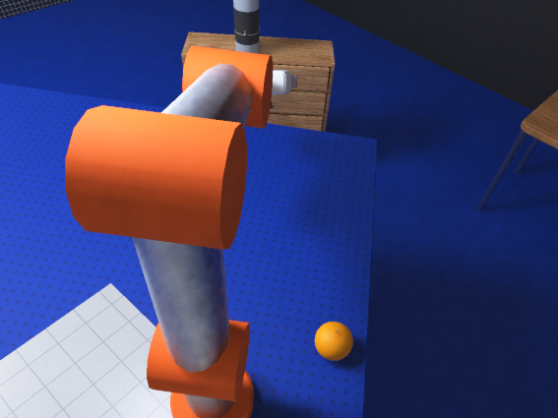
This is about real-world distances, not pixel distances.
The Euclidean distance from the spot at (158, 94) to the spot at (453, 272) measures 178cm.
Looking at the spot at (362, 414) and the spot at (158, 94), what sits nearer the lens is the spot at (362, 414).
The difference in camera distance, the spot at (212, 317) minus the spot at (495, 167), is -170cm.
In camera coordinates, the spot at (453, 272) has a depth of 163cm.
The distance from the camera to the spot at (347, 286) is 76cm.
